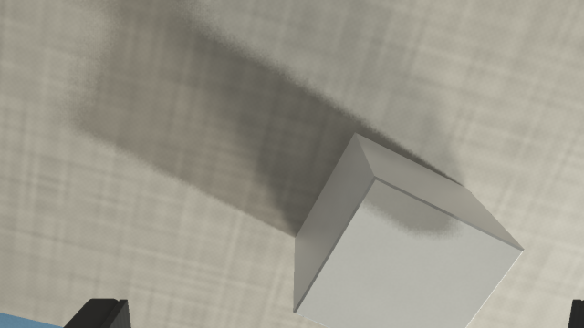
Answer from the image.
Query: how far till the fingertips are even with the block
Result: 0.020 metres.
Query: how far till the fingertips are even with the surface at (x=577, y=52)
Result: 0.067 metres.
Query: how far till the fingertips are even with the surface at (x=157, y=98)
Result: 0.067 metres.
Query: how far till the fingertips are even with the surface at (x=517, y=42)
Result: 0.067 metres.
Query: Please report the left/right offset of the surface at (x=517, y=42) from the gripper.
Result: Approximately 0.063 metres right.
Query: need to line up on the block, how much each way
Result: Shift it 0.016 metres right and 0.012 metres up.
Query: Say whether I should move up or down, in my camera's view, to point at the surface at (x=157, y=98).
Result: Head up to aim at the surface at (x=157, y=98).
Query: to point at the surface at (x=577, y=52) how must the gripper move in left right and up down
Result: Translate 0.084 metres right and 0.064 metres up.
